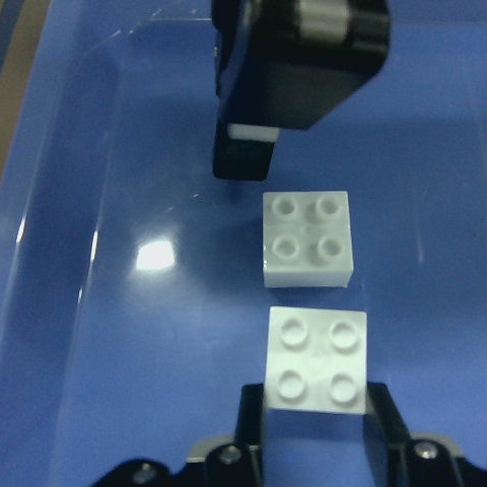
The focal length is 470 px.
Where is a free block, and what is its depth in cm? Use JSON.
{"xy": [306, 238], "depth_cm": 16.8}
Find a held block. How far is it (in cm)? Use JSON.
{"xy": [317, 360], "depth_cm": 14.8}
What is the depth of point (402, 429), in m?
0.121
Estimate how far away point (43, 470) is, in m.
0.157
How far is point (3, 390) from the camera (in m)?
0.149
